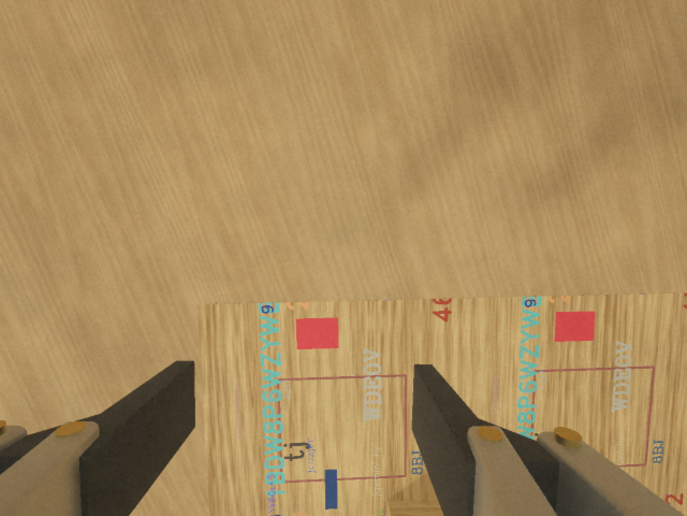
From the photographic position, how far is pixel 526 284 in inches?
7.34

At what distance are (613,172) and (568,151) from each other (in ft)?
0.10

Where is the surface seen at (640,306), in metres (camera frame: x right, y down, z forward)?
(0.174, 0.029, 0.191)

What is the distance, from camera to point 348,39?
6.65 inches

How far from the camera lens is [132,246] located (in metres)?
0.17

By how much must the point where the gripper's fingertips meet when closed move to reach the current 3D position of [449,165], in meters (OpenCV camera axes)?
(0.070, -0.094, 0.075)

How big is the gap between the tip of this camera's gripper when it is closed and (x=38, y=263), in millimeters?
171

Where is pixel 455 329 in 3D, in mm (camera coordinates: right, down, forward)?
(64, 41, 187)

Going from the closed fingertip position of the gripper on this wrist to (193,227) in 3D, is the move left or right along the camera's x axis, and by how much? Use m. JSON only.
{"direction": "left", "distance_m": 0.068}

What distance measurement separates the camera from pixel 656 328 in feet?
0.63

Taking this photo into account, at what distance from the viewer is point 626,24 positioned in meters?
0.17

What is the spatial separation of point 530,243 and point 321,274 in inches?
4.71

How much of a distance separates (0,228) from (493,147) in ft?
0.87

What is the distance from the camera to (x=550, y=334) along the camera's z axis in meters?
0.19

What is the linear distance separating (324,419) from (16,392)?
0.17 meters

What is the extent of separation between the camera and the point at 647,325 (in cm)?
19.2

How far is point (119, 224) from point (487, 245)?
7.91 inches

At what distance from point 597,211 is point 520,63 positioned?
0.09 metres

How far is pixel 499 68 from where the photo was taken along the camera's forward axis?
0.17 meters

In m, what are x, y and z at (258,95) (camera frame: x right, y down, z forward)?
(-0.045, -0.085, 0.170)

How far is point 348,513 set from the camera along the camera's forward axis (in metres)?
0.20
